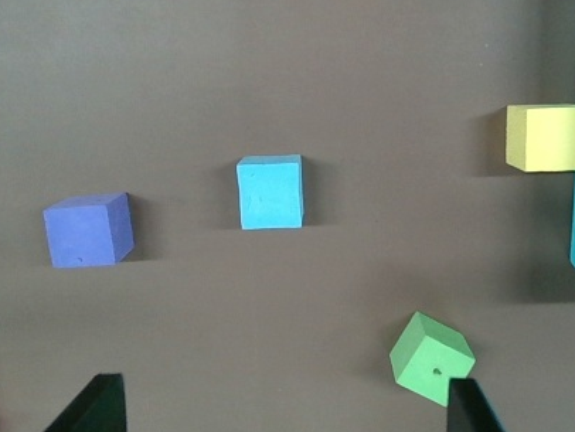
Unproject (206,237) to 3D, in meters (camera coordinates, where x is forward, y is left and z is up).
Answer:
(0.599, 0.086, -0.022)

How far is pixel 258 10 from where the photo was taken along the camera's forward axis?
1.763ft

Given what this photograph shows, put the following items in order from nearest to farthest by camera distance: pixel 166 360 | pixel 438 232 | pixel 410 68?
1. pixel 410 68
2. pixel 438 232
3. pixel 166 360

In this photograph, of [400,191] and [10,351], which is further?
[10,351]

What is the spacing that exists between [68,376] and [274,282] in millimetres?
263

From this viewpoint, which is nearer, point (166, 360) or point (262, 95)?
point (262, 95)

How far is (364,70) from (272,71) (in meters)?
0.093

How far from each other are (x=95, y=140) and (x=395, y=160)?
313mm

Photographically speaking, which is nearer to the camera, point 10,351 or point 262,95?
point 262,95

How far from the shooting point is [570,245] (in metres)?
0.572

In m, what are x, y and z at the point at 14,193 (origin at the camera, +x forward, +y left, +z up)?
(0.602, 0.289, 0.025)

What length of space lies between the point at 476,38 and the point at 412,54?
65 millimetres

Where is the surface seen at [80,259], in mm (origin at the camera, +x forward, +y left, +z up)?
(546, 199, -42)

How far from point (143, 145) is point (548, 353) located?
500 millimetres

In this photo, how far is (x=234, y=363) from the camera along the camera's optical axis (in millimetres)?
633

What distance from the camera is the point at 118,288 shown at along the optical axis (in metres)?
0.620

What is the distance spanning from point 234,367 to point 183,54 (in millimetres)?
346

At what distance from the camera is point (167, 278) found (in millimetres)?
613

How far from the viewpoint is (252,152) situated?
1.879ft

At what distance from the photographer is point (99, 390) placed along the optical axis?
14.2cm

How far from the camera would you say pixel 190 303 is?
24.36 inches

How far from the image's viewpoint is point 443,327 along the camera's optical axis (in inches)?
23.34

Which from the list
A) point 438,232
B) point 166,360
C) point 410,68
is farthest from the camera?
point 166,360
